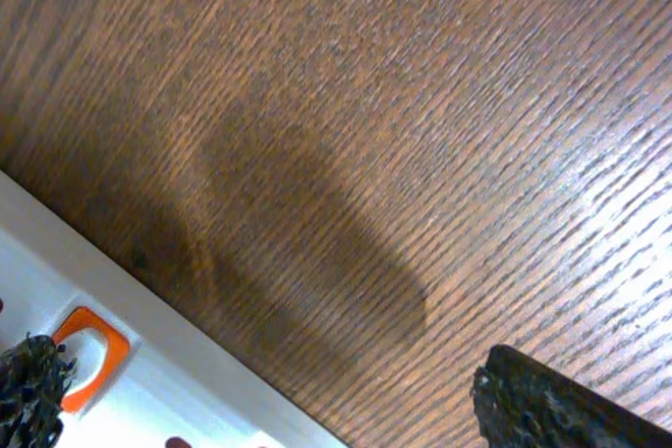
- gripper translation to the orange switch at (x=85, y=325) (centimeters): 4.3 to the left, then 0.3 up, then 0.7 forward
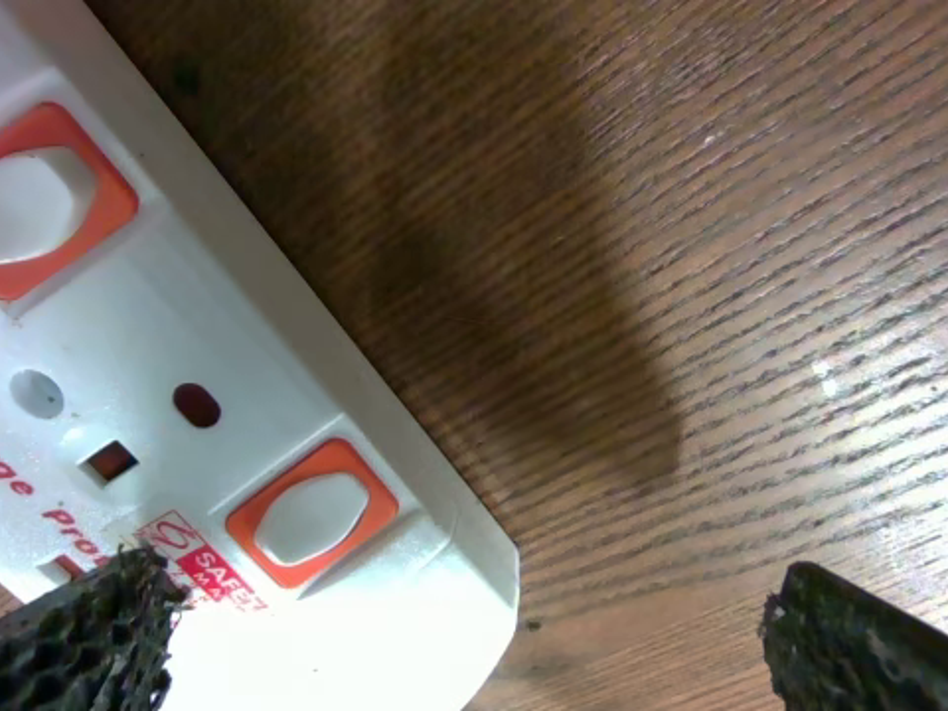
- gripper translation to the orange switch at (x=32, y=198) (centimeters): 5.2 to the left, then 5.7 up, then 0.3 forward
